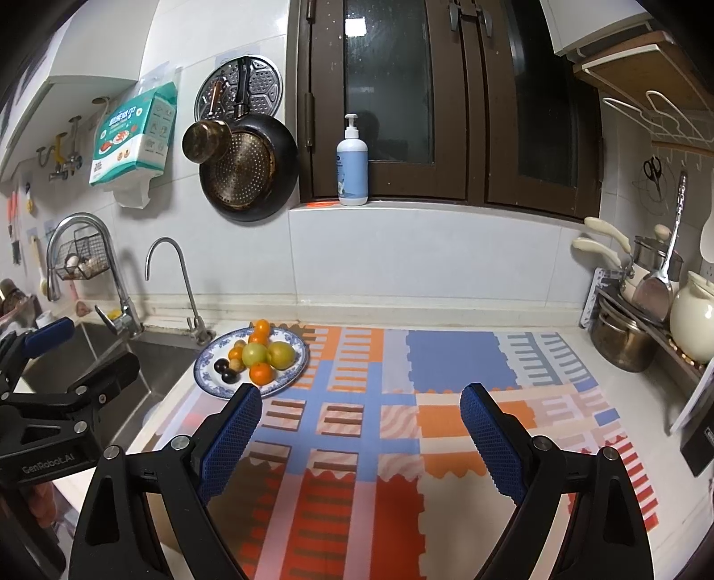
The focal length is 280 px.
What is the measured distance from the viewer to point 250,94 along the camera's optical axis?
0.39 metres

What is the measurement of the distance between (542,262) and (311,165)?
54.5 cm

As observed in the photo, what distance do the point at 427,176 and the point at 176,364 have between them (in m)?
0.66

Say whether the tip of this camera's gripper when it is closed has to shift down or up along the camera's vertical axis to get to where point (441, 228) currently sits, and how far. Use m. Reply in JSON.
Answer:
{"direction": "up", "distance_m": 0.189}

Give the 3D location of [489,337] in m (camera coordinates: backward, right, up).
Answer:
(-0.524, 0.266, -0.064)

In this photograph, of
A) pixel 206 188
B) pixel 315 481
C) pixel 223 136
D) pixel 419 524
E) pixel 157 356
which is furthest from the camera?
pixel 157 356

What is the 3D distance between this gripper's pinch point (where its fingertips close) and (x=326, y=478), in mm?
222

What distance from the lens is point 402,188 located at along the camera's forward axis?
1.757ft

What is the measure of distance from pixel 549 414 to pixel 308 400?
14.87 inches

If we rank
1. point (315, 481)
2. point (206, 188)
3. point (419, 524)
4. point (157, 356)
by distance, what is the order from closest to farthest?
point (419, 524) < point (315, 481) < point (206, 188) < point (157, 356)

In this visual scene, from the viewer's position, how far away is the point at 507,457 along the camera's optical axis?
0.222 ft

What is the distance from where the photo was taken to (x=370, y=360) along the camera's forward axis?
1.580 ft

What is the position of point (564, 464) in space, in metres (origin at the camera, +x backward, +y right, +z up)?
(-0.055, 0.060, -0.047)

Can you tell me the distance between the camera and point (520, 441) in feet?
0.23

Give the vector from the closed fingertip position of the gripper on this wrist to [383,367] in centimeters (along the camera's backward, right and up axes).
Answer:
(-33.3, 3.7, -6.6)

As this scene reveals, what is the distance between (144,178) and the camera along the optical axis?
16.24 inches

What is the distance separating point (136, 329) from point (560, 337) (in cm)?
107.6

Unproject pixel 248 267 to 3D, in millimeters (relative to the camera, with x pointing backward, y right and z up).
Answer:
(-570, -249, 89)

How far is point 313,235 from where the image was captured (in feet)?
1.74

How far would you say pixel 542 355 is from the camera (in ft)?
1.51

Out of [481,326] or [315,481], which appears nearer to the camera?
[315,481]

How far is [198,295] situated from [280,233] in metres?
0.29

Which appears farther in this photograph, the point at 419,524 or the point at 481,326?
the point at 481,326

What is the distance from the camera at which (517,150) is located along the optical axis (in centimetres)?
46.0

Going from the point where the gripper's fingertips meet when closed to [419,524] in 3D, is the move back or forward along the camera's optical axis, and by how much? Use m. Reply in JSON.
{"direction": "forward", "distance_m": 0.088}

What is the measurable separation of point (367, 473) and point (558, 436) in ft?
0.91
